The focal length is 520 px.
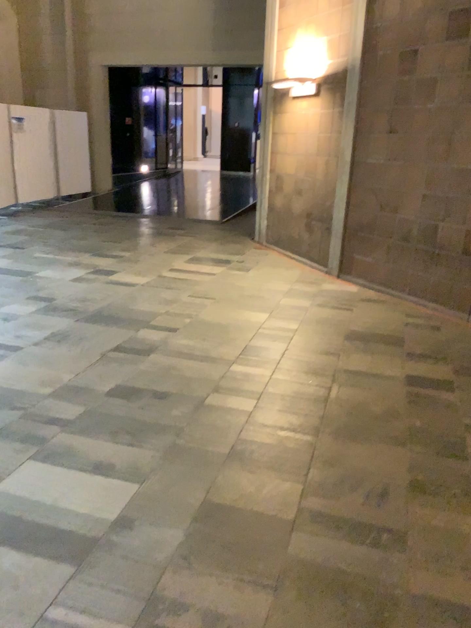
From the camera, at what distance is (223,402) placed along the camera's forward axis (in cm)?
318

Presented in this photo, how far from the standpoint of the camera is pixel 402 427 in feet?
9.82

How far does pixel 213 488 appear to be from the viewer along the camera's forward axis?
2.39 metres

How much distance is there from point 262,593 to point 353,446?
43.8 inches

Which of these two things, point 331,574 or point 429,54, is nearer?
point 331,574

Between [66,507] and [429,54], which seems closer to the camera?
[66,507]

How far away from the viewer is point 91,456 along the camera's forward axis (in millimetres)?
2584

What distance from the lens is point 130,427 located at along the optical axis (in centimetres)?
286

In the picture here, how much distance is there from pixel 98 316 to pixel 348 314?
7.51 ft

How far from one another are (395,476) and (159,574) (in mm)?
1241

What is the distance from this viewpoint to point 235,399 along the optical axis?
3.21 metres

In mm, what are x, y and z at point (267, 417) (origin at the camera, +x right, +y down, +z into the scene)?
(191, 638, 3035)

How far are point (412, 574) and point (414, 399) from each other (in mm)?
1501

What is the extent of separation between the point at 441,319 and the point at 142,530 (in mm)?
3601

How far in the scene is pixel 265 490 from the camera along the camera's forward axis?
239 centimetres

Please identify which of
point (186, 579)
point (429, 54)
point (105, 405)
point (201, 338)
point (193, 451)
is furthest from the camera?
point (429, 54)

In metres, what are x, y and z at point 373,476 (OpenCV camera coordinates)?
(0.67, 0.82, 2.53)

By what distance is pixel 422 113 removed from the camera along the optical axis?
472 centimetres

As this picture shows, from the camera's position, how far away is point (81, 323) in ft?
14.2

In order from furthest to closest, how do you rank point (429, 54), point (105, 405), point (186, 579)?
1. point (429, 54)
2. point (105, 405)
3. point (186, 579)

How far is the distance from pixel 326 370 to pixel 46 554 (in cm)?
224

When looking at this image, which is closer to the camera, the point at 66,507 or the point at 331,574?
the point at 331,574

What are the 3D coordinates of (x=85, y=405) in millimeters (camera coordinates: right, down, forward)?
(-873, 574, 3072)
